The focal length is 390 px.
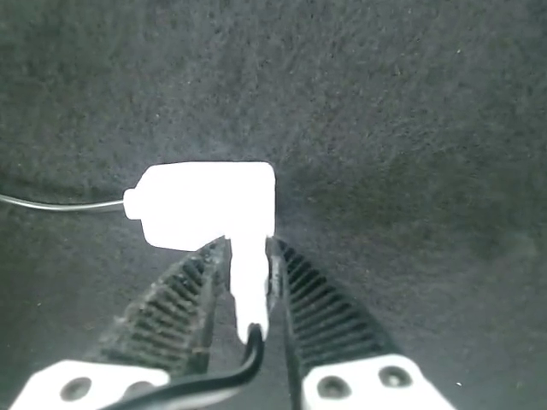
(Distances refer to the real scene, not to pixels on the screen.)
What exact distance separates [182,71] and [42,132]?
0.197ft

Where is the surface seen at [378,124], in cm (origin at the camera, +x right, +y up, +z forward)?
(3.9, 2.7, 13.8)

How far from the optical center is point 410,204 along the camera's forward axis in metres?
0.152

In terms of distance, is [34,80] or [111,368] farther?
[34,80]

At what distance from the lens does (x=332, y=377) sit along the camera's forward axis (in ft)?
0.256

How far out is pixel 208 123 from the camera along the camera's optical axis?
0.141 meters

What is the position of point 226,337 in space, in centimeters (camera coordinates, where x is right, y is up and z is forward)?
(-2.0, -6.7, 18.8)

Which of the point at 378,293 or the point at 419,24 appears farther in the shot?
the point at 378,293

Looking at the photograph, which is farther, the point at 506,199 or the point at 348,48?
the point at 506,199

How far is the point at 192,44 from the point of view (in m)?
0.130

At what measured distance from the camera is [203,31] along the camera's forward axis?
12.8 cm

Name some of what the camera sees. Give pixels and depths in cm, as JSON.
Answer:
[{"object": "white L-shaped plug", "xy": [210, 205], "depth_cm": 14.0}]

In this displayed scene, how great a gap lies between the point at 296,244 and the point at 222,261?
0.051m

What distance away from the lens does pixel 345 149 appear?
143 mm

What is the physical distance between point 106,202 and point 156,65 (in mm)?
60

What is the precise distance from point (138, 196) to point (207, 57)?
57 mm

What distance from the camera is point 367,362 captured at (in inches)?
3.21

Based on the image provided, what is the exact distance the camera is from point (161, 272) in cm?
17.4
